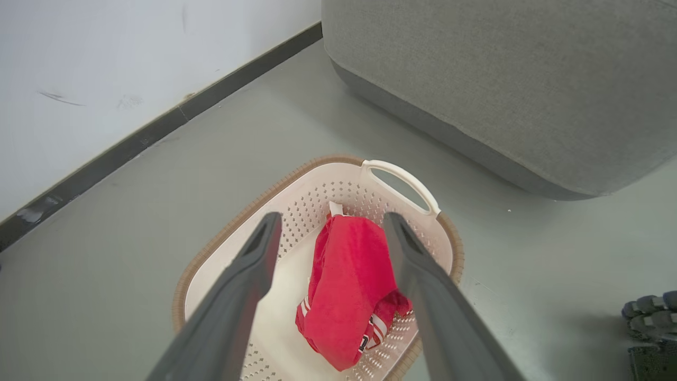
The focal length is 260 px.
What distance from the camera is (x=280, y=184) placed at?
0.36 metres

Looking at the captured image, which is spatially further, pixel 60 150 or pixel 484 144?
pixel 60 150

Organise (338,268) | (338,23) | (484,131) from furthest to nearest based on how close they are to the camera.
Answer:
(338,23) → (484,131) → (338,268)

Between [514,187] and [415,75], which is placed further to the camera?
[514,187]

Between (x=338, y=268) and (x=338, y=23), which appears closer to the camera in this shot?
(x=338, y=268)

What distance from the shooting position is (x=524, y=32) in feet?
0.98

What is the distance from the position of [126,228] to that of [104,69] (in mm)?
321

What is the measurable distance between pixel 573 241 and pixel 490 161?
24.9 cm

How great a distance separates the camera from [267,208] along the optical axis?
347 mm

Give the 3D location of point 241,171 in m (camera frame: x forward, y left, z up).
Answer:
(0.587, 0.221, 0.070)

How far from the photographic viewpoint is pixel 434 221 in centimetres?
32.4

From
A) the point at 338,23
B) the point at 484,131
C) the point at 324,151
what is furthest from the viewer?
the point at 324,151

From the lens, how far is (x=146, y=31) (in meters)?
0.49

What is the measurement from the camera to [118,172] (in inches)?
23.42

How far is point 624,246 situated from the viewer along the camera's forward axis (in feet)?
1.58

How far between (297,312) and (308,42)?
0.79m

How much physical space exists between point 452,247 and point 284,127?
50.4 centimetres

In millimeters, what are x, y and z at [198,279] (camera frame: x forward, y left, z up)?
(314, 174, -96)

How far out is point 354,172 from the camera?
38.5 cm

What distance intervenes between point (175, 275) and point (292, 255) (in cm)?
22.4

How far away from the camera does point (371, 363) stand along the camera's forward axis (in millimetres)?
318

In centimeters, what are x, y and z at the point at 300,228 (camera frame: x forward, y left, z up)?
(45.5, 6.7, -4.7)

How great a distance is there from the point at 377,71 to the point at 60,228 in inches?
29.38
